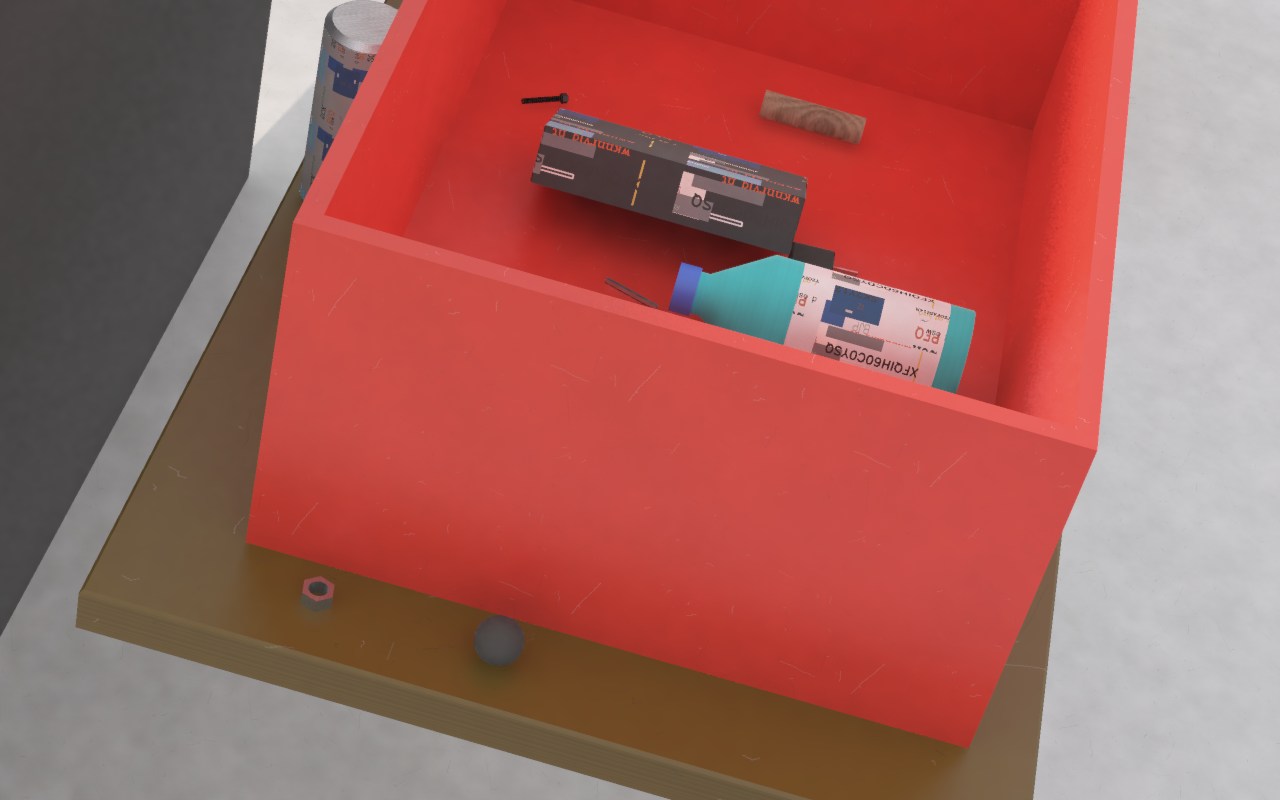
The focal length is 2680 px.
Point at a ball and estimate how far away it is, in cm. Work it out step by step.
Position in the image: (499, 640)
Endpoints: (474, 640), (524, 640)
Apparent span = 524 - 474 = 50 px
True span: about 2.6 cm
Distance from the camera = focal length * true span / apparent span = 2680 * 2.6 / 50 = 139.4 cm
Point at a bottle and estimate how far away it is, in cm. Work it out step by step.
Position in the image: (833, 317)
Endpoints: (679, 271), (967, 353)
Apparent span = sqrt((967 - 679)^2 + (353 - 271)^2) = 299 px
True span: about 17.6 cm
Distance from the camera = focal length * true span / apparent span = 2680 * 17.6 / 299 = 157.8 cm
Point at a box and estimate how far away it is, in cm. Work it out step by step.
Position in the image: (670, 180)
Endpoints: (540, 143), (799, 216)
Apparent span = sqrt((799 - 540)^2 + (216 - 143)^2) = 269 px
True span: about 16.4 cm
Distance from the camera = focal length * true span / apparent span = 2680 * 16.4 / 269 = 163.4 cm
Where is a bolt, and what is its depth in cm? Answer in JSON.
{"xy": [559, 98], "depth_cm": 177.4}
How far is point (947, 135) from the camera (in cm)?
184.1
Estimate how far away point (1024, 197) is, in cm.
180.0
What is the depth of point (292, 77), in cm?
286.7
